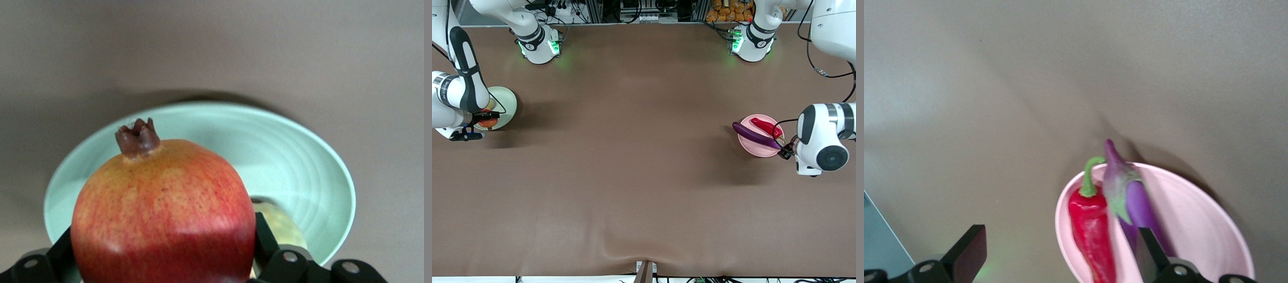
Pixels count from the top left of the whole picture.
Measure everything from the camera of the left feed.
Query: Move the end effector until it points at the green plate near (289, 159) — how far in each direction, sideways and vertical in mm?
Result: Right: 80 mm; up: 28 mm.
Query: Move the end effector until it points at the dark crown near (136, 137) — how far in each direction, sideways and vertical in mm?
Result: Left: 12 mm; up: 58 mm.
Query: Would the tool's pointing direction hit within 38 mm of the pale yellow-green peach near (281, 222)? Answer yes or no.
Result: No.
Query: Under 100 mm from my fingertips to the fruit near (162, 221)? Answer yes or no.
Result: Yes.
